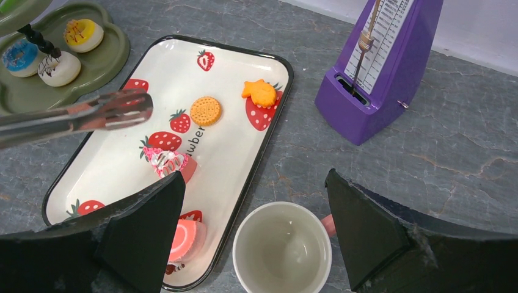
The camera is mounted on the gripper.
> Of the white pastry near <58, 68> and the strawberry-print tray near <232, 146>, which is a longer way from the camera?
The white pastry
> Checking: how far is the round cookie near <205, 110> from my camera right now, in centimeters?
39.4 cm
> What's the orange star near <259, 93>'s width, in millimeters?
36 mm
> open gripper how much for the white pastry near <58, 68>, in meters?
0.067 m
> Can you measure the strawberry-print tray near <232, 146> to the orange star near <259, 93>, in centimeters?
8.8 cm
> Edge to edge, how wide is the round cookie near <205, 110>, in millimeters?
48 mm
